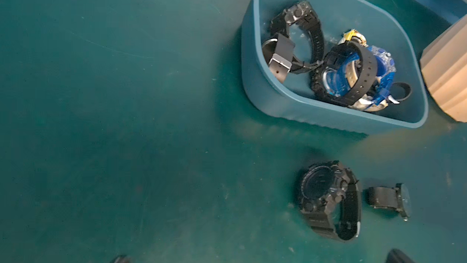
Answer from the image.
Question: Determine if the end effector, advanced 3 inches along its pointing direction, would still be short of the blue-grey storage box at pixel (x=252, y=34).
a) No
b) Yes
Answer: b

Question: how much to nudge the hand left or right for the blue-grey storage box at pixel (x=252, y=34)
Answer: 0.2 inches to the left

Question: Give the horizontal offset in the image from the fingertips to the blue-dialled watch at pixel (x=389, y=200).
a) 6.0 inches to the left
b) 6.0 inches to the right
Answer: b

Question: To aim straight at the blue-grey storage box at pixel (x=252, y=34), how far up or down in the gripper frame should the gripper travel?
a) 1.5 inches up
b) 1.5 inches down
Answer: a

